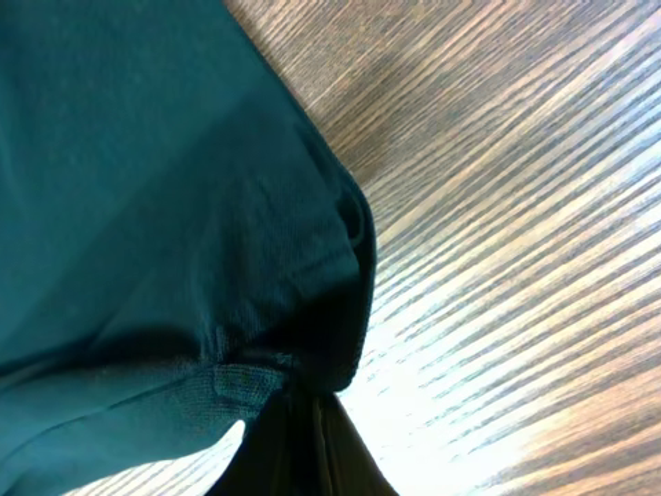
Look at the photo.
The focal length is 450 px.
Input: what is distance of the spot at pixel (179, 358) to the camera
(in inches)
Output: 8.3 in
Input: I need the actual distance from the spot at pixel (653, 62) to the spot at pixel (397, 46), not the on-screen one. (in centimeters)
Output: 7.8 cm
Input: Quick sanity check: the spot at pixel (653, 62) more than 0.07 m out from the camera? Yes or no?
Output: yes
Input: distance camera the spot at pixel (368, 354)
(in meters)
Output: 0.201 m
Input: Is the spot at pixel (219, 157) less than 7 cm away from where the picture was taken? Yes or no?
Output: no
